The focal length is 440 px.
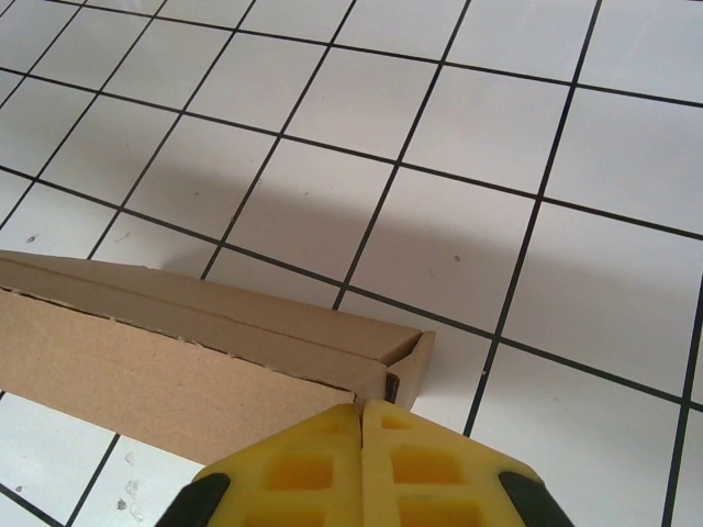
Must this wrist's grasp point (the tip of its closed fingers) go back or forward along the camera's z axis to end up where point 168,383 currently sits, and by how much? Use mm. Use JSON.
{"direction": "forward", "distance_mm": 26}

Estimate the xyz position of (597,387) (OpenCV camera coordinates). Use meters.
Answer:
(0.136, 0.066, 0.238)

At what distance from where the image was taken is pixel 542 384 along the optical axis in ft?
0.797

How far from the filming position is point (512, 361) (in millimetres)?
250

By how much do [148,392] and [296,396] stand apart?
1.87 inches

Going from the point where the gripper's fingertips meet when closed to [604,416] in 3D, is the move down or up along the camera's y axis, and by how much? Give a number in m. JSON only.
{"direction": "down", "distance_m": 0.046}

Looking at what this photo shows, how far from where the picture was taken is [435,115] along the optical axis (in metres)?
0.326

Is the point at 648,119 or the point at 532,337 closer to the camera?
the point at 532,337

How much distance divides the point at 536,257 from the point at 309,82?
0.756 feet

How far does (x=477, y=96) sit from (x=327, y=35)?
0.147 m

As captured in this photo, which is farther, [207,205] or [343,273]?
[207,205]

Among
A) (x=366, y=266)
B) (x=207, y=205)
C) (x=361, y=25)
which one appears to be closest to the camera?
(x=366, y=266)

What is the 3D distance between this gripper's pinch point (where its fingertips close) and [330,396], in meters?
0.012

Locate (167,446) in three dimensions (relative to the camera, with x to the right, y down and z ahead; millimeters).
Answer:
(-54, 52, 126)

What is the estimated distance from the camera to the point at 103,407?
130 mm

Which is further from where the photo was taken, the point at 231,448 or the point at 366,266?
the point at 366,266

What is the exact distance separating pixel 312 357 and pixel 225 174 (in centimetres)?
25.8

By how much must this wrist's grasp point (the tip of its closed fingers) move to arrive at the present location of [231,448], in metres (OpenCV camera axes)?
(-0.035, 0.015, 0.024)

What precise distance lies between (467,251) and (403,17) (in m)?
0.227

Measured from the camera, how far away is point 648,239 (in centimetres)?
26.3

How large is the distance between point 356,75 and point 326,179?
0.333 ft

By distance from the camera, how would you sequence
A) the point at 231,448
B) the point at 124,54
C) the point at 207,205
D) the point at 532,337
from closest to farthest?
the point at 231,448 < the point at 532,337 < the point at 207,205 < the point at 124,54

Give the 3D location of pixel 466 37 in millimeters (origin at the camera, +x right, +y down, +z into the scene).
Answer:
(94, -187, 350)

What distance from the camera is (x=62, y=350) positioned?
130mm

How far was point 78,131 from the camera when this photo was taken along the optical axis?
39.0 cm

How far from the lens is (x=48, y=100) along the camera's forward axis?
413 millimetres

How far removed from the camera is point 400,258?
28.7cm
